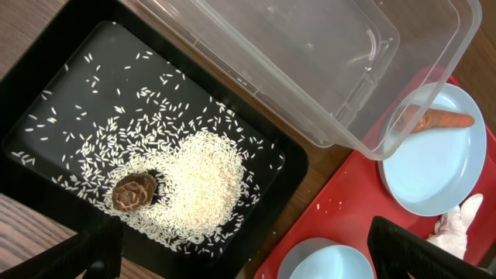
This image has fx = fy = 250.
Along the approach axis only, how far from the fingertips to the pale blue plate at <431, 170>?
About 24 cm
Compute the depth of the black tray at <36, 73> in camera coordinates.
About 22 cm
How do I reposition the tool tip sideways and up or down so it's aimed at the black tray?
18 cm to the left, 3 cm up
Align with the carrot: left or right?
Right
